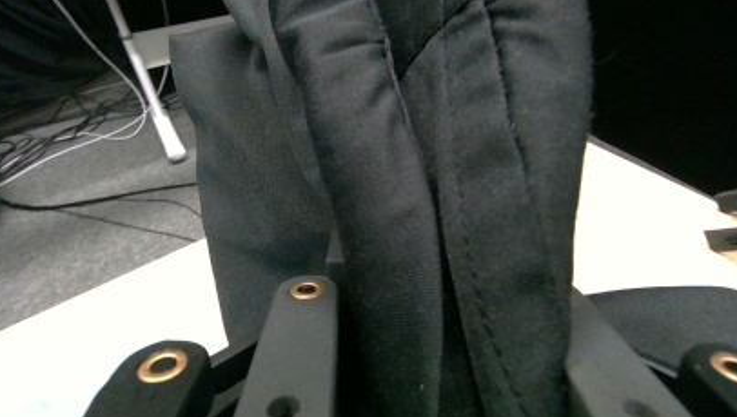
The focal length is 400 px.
Question: Depth reading at the spot at pixel (200,309)?
Answer: 37.2 centimeters

Question: What distance separates the spot at pixel (131,49) from the camera?
Answer: 162.5 centimeters

Question: Tell me the distance from the viewpoint to the thick cloth folds @ (442,174).
Answer: 6.7 centimeters

